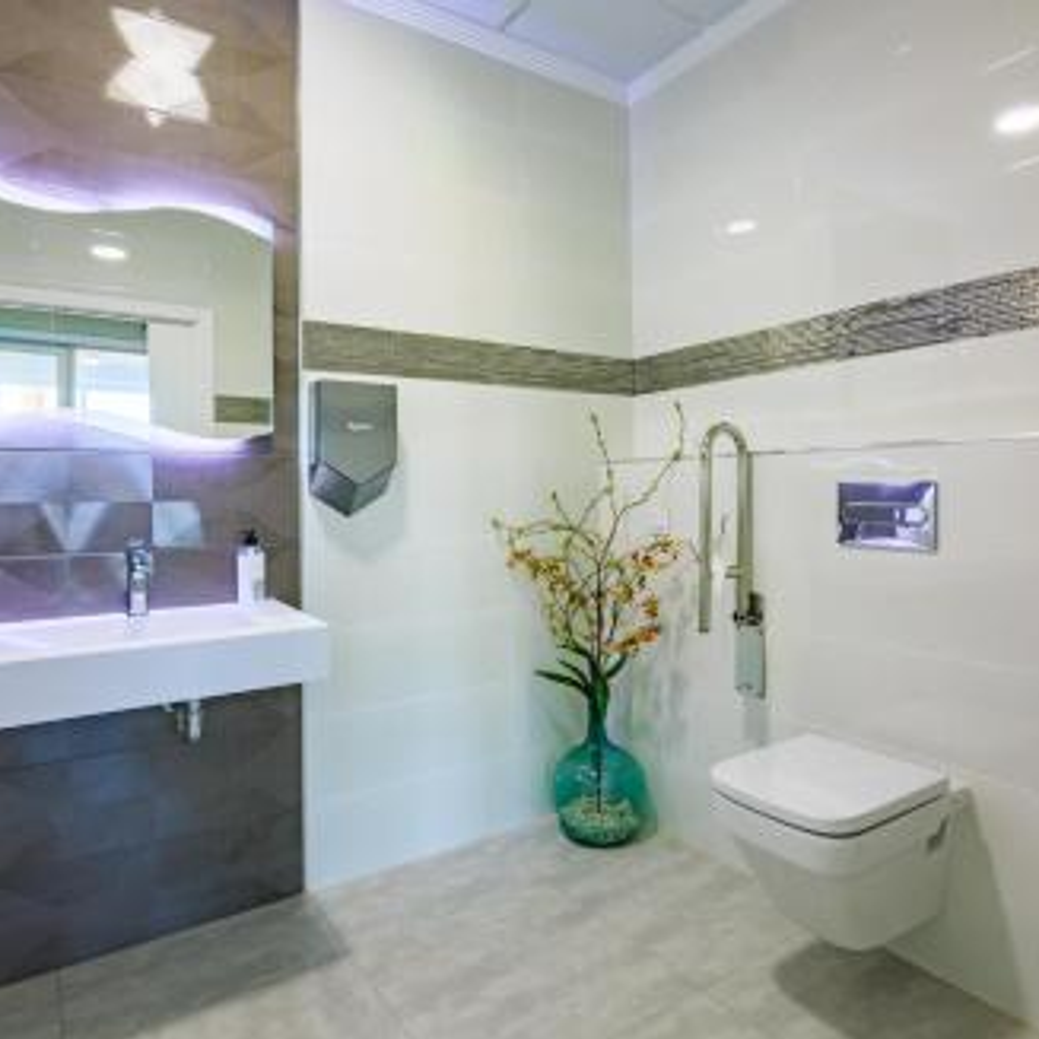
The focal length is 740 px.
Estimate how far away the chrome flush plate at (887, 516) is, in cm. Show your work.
Edge pixels: (836, 516), (938, 516)
Physical size ≈ 25.2 cm
Size in pixels = 938 - 836 = 102 px
Distance = focal length × physical size / size in pixels = 740 × 25.2 / 102 = 182.8 cm
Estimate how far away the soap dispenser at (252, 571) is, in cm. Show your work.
Edge pixels: (250, 528), (250, 605)
Physical size ≈ 20.9 cm
Size in pixels = 605 - 528 = 77 px
Distance = focal length × physical size / size in pixels = 740 × 20.9 / 77 = 200.9 cm
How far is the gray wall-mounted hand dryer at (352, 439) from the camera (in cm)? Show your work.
Edge pixels: (354, 380), (351, 516)
Physical size ≈ 39.0 cm
Size in pixels = √((354 - 351)² + (516 - 380)²) = 136 px
Distance = focal length × physical size / size in pixels = 740 × 39.0 / 136 = 212.2 cm
